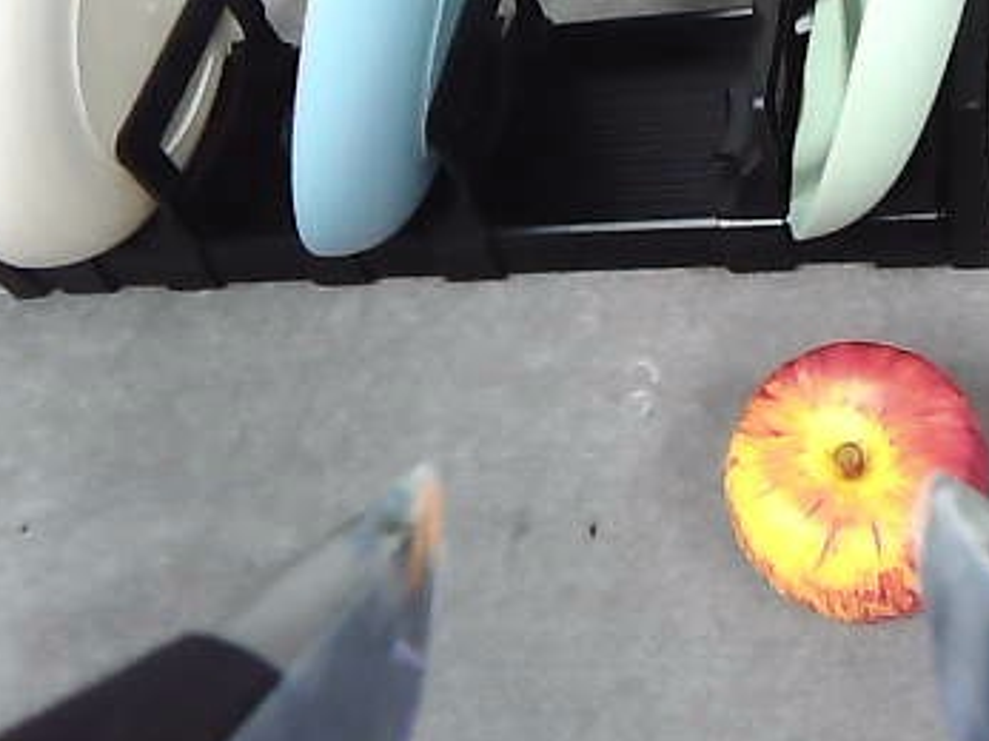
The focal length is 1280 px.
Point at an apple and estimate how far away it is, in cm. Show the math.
Location: (842, 440)
Opposite edges: (782, 594), (921, 358)
Size in the image = √((921 − 782)² + (594 − 358)²) = 274 px
Physical size ≈ 7.0 cm
Depth = focal length × physical size / size in the image = 1280 × 7.0 / 274 = 32.7 cm
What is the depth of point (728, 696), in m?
0.361
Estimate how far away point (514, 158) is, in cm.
48.6
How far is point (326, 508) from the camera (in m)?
0.432
